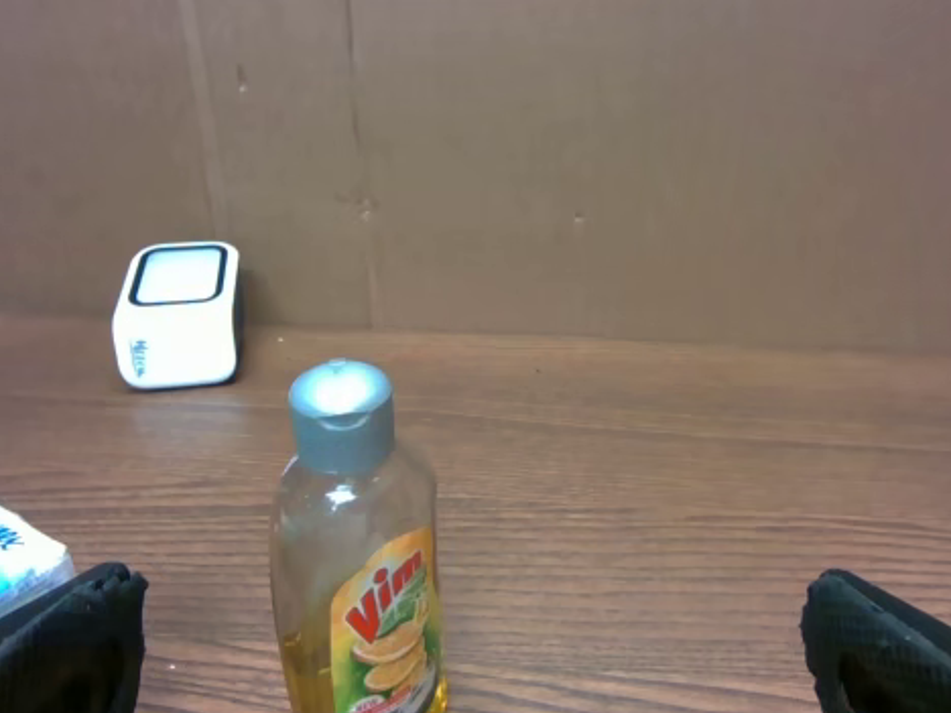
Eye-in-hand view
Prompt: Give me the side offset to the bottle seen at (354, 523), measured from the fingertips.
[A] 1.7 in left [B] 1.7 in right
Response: [A] 1.7 in left

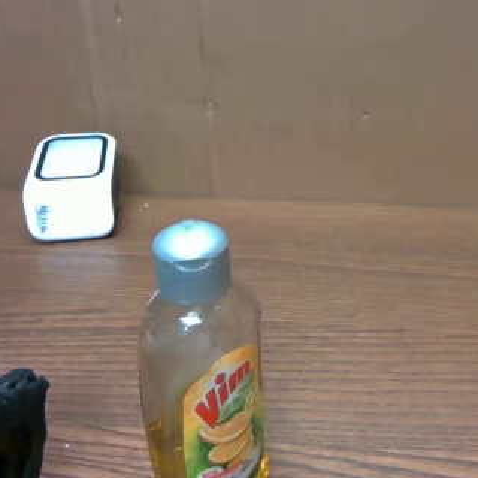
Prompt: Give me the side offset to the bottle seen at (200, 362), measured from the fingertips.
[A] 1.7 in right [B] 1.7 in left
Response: [B] 1.7 in left

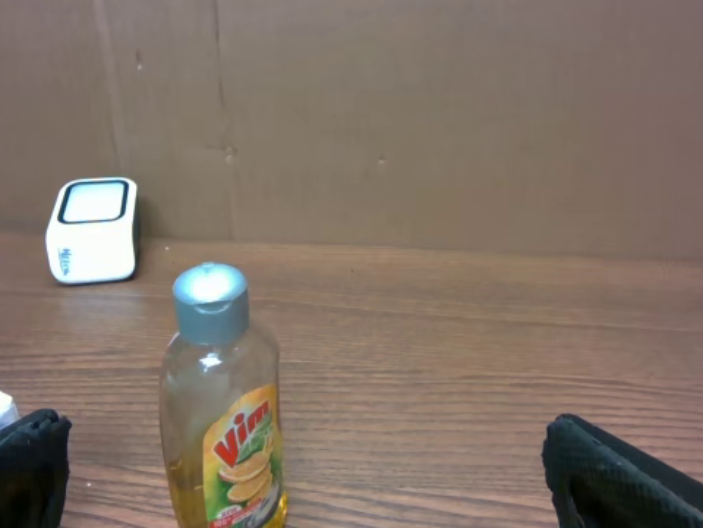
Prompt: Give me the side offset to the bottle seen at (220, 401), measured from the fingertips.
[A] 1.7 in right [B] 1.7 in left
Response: [B] 1.7 in left

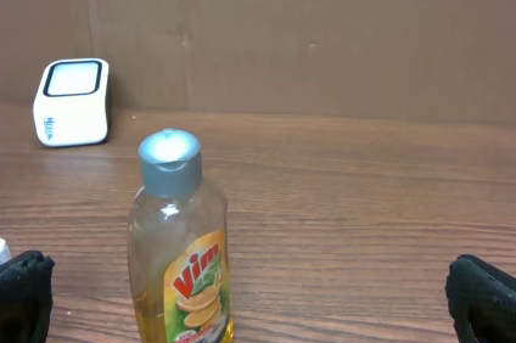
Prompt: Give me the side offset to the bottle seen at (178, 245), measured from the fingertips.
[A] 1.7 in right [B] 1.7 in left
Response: [B] 1.7 in left

